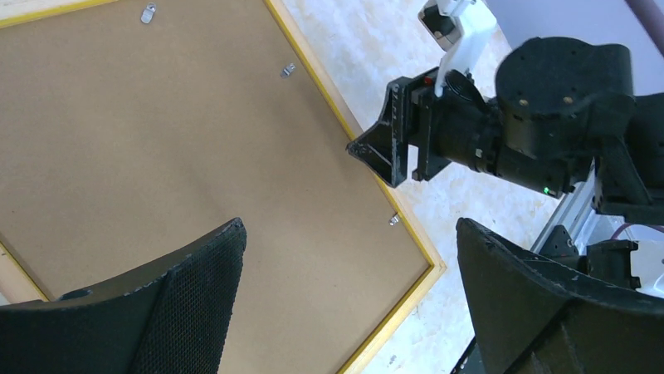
To be level with the small metal clip at (148, 12), the gripper must still advance 26.0 cm.
To be level with the board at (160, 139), the gripper must still advance 15.5 cm.
For the fingers to line up with the small metal clip at (148, 12), the hand should shift 19.5 cm left.
Relative to the jaws, the side-to-side position of the board is 17.3 cm left.
